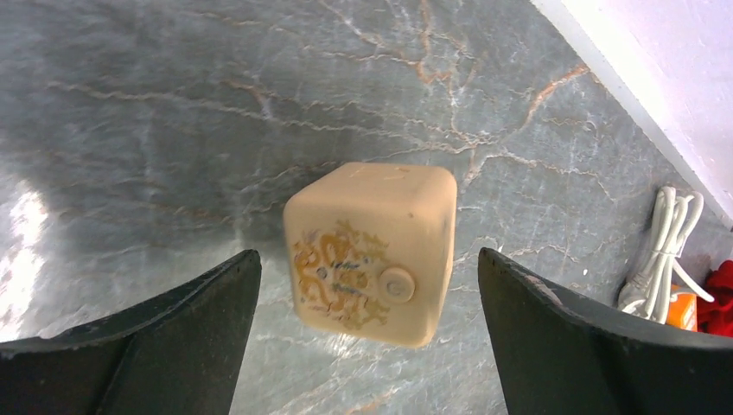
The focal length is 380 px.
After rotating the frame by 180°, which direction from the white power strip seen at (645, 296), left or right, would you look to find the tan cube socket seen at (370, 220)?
right
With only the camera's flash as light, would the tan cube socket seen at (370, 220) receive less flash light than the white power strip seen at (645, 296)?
no
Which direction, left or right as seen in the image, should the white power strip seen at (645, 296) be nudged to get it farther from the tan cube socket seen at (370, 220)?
right
